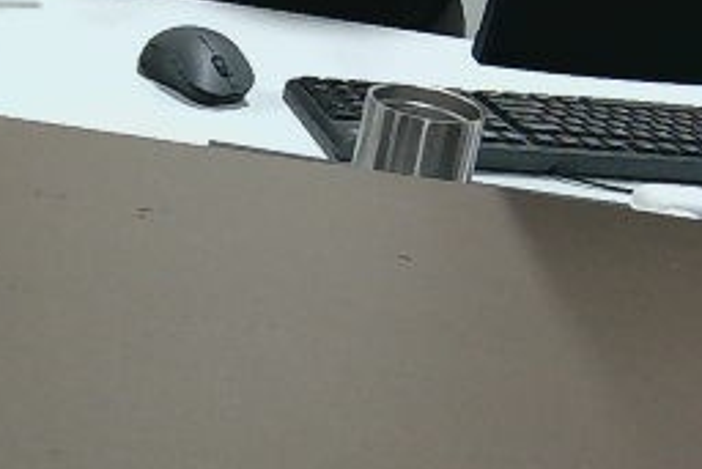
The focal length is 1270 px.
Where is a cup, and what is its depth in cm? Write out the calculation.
Position in the image: (418, 130)
Edge pixels: (361, 121), (477, 141)
Apparent size = √((477 - 361)² + (141 - 121)²) = 118 px
Actual size ≈ 5.5 cm
Depth = focal length × actual size / apparent size = 1270 × 5.5 / 118 = 59.2 cm
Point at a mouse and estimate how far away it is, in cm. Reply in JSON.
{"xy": [198, 64], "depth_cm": 95.0}
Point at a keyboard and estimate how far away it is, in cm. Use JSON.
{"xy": [588, 138], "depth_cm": 93.4}
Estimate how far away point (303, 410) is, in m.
0.37
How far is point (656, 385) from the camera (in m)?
0.42
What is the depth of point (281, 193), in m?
0.52
